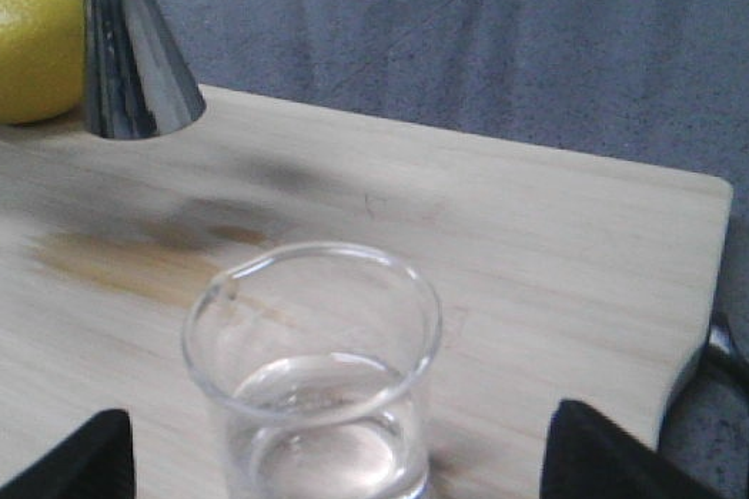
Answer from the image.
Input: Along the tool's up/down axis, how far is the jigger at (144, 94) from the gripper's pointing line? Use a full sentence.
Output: On the wrist cam picture, the jigger at (144, 94) is away from where the fingers aim, vertically, by 4.3 centimetres up.
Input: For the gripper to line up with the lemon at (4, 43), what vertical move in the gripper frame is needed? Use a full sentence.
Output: Relative to where the jaws point in the wrist view, the lemon at (4, 43) is 5.3 centimetres up.
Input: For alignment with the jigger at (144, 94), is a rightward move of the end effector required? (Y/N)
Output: N.
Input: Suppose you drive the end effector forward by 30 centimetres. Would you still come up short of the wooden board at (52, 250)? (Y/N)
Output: N.
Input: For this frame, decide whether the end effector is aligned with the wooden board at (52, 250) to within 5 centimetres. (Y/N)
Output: N.
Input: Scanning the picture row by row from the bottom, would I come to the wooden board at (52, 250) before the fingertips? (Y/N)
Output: N.
